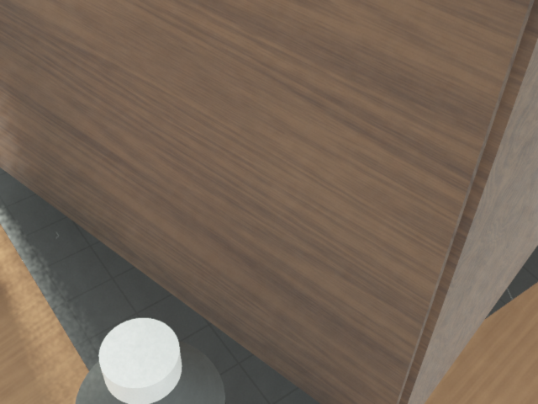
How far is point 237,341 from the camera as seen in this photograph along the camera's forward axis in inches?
16.60

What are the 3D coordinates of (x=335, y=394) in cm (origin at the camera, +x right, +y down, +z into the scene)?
(3.6, 10.3, 37.8)

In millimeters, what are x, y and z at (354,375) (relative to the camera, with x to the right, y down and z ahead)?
(43, 87, 353)

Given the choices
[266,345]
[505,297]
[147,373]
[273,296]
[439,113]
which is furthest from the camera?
[505,297]

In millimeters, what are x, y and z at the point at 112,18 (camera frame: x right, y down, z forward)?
(-68, -80, 309)

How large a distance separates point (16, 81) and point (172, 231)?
12.9 cm

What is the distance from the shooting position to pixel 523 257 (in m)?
0.443

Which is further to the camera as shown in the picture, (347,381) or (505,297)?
(505,297)

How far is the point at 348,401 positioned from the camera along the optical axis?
14.69 inches

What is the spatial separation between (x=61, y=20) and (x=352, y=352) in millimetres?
211

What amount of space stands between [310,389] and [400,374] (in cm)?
8.3

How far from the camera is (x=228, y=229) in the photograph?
0.350 meters

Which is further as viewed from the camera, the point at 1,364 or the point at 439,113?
the point at 1,364

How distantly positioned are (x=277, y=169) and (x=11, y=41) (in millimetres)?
187

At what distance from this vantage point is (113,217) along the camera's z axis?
1.429 ft

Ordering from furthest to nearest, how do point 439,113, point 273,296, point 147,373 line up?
1. point 273,296
2. point 147,373
3. point 439,113

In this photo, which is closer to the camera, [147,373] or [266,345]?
[147,373]

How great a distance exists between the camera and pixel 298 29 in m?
0.239

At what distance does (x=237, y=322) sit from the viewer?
40.6cm

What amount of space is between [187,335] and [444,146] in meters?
0.244

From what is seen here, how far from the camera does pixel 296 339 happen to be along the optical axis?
371 millimetres

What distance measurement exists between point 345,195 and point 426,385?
0.476 feet

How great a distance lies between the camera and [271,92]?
0.877ft
